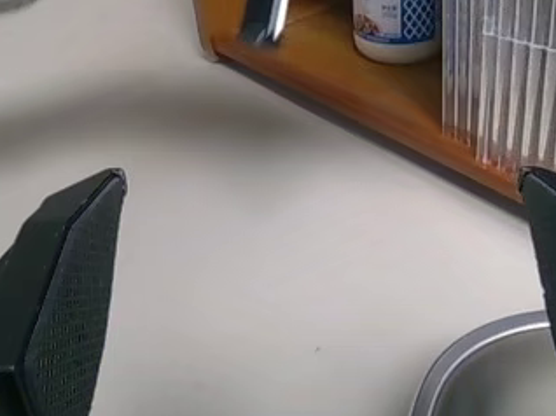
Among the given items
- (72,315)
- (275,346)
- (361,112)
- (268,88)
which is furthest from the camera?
(268,88)

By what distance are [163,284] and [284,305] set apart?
0.178 feet

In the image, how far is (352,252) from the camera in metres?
0.30

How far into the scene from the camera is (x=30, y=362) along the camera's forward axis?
7.1 centimetres

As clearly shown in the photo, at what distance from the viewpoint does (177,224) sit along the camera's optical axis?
0.33 m

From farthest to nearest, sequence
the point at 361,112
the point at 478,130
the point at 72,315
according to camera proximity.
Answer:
the point at 361,112 > the point at 478,130 > the point at 72,315

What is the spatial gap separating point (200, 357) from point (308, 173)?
4.83 inches

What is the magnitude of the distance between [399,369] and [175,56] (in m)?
0.30

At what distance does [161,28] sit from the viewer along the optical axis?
1.672ft

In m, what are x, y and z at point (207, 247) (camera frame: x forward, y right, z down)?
(0.313, -0.032, 0.017)

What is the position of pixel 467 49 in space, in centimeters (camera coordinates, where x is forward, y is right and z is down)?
(28.8, 8.0, -6.7)

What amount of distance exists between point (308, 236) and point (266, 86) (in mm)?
147

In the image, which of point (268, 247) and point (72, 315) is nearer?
point (72, 315)

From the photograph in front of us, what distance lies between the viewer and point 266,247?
309mm

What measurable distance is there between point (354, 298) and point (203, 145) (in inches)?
5.61

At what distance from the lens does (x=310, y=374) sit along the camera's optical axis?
253 millimetres

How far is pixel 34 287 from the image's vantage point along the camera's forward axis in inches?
3.03

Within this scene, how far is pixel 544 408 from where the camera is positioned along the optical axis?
0.20 m

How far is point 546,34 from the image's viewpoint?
0.835 feet

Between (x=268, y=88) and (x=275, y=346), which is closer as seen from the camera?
(x=275, y=346)

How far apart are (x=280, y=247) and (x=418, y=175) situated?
0.271 feet

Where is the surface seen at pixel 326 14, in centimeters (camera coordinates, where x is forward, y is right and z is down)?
(46.2, 3.3, -13.2)

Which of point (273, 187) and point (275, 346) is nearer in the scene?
point (275, 346)
